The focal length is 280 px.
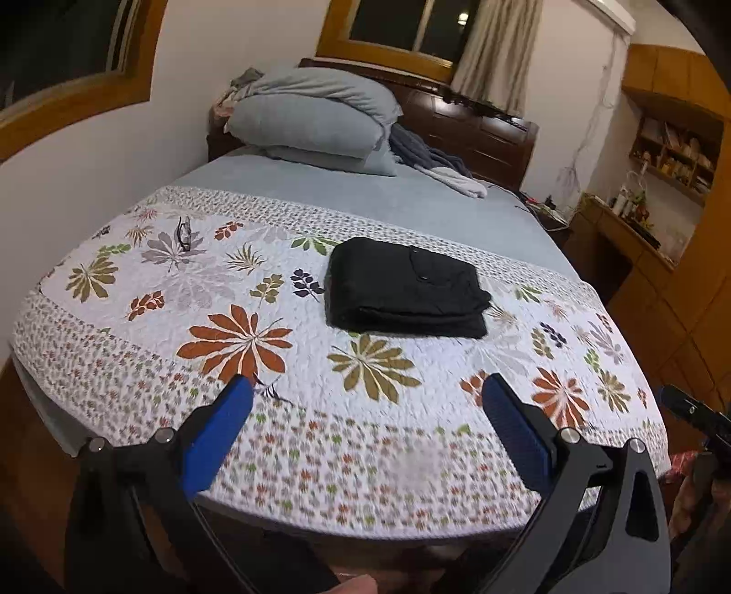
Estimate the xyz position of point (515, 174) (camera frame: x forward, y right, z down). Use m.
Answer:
(1.773, 1.123, -0.968)

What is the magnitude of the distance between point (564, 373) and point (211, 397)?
0.68m

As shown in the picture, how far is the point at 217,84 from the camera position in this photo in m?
1.30

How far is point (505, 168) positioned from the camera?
176.2cm

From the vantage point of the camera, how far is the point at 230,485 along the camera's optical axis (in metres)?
0.26

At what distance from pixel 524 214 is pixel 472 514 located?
1602mm

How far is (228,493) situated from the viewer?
253 mm

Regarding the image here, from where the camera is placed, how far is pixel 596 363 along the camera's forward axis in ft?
1.78

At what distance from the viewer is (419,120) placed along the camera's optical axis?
1666mm

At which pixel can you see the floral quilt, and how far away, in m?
[256,292], 0.504 m

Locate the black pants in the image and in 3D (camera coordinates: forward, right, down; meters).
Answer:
(406, 290), at (0.527, 0.074, -0.022)

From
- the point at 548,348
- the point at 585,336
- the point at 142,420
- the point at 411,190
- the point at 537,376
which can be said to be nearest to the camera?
the point at 142,420

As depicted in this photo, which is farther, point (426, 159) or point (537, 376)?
point (426, 159)

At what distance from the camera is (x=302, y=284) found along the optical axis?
560mm

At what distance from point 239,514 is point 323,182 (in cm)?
107.6

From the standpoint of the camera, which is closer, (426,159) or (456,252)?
(456,252)

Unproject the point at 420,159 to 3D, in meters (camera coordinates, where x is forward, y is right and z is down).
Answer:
(1.410, 0.296, -0.796)

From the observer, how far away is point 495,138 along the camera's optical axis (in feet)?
5.46

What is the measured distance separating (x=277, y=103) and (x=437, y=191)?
2.821 feet
